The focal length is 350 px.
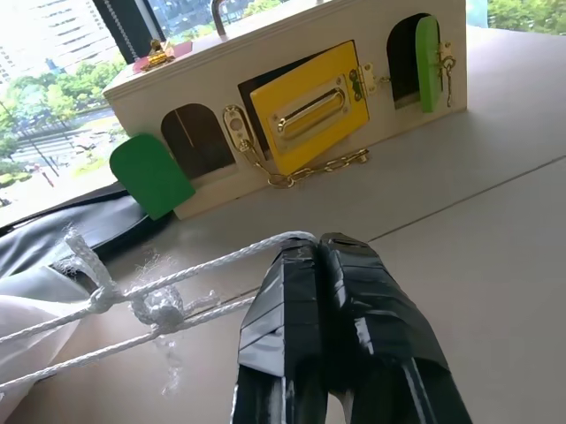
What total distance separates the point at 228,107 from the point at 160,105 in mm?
53

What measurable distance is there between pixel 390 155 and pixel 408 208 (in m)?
0.076

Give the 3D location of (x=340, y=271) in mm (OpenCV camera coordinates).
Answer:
(13, 12, 72)

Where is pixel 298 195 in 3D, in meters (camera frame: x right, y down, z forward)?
(0.019, -0.015, 0.296)

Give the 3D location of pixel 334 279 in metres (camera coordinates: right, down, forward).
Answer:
(0.012, 0.014, 0.073)

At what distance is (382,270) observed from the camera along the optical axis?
0.243ft

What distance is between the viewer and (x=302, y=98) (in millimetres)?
273

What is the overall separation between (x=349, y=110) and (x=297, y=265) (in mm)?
243

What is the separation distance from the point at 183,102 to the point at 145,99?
0.093ft

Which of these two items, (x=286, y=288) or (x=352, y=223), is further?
(x=352, y=223)

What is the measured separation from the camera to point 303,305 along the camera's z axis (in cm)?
6.4

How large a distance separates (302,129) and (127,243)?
0.608 ft

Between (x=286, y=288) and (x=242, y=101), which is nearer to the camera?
(x=286, y=288)

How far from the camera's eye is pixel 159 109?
0.893ft

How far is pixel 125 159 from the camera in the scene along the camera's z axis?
273mm

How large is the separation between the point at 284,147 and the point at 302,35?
0.277 ft

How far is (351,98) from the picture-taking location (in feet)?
0.946

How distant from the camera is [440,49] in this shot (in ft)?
0.922

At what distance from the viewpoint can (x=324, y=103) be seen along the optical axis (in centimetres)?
28.0

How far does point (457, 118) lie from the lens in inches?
12.38

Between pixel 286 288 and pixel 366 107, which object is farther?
pixel 366 107
